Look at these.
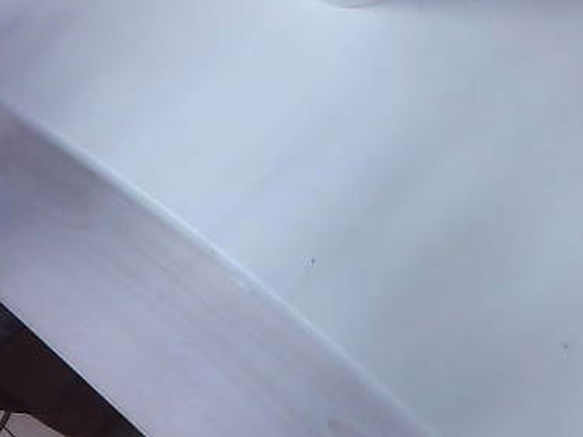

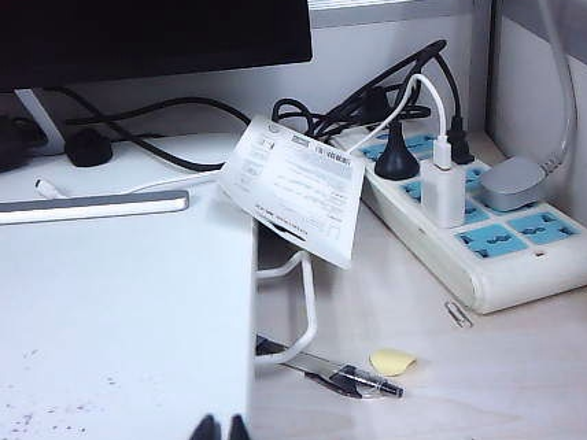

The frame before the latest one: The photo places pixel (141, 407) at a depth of 29.9 cm.
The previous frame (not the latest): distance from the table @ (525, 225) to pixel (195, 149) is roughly 16.2 cm
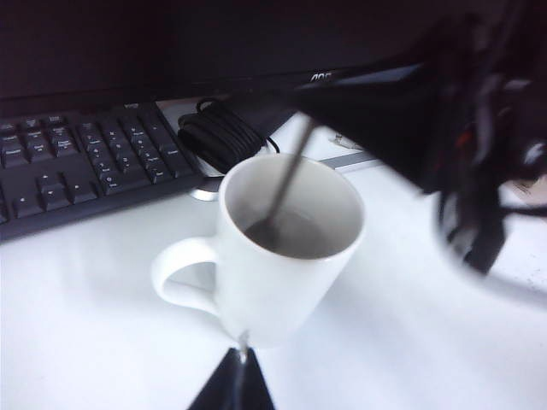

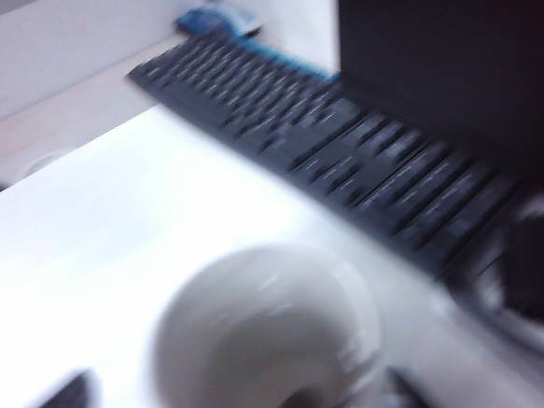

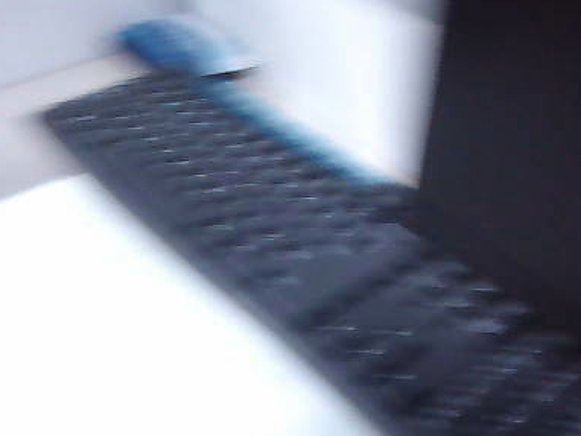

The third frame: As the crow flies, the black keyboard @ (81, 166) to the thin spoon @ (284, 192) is 18.7 cm.
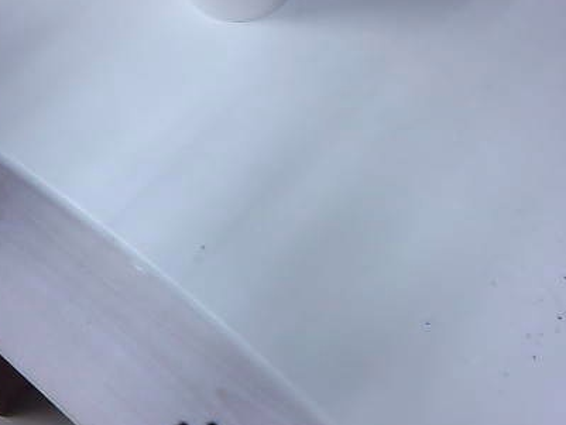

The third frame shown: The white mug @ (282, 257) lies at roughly 18.4 cm from the camera.
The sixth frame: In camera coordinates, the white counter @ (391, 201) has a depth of 33.1 cm.
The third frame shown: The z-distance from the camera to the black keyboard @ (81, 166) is 32.8 cm.
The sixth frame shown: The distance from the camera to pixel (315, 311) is 30.1 cm.
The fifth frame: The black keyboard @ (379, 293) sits 36.0 cm from the camera.
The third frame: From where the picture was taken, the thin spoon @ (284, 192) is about 25.3 cm away.
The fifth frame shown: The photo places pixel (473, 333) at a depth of 33.9 cm.
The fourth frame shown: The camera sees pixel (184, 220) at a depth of 36.9 cm.
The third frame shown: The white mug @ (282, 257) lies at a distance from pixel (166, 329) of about 14.0 cm.
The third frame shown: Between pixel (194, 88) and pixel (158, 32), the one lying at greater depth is pixel (194, 88).
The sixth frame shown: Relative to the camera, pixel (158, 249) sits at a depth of 31.7 cm.
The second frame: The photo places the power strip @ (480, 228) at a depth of 44.0 cm.
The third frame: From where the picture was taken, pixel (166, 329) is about 27.7 cm away.
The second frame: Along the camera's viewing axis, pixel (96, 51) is 44.0 cm out.
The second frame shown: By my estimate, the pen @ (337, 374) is 37.6 cm from the camera.
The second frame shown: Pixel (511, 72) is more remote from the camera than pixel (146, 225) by 15.0 cm.
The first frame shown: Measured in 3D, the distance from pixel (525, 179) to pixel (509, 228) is 2.8 cm.
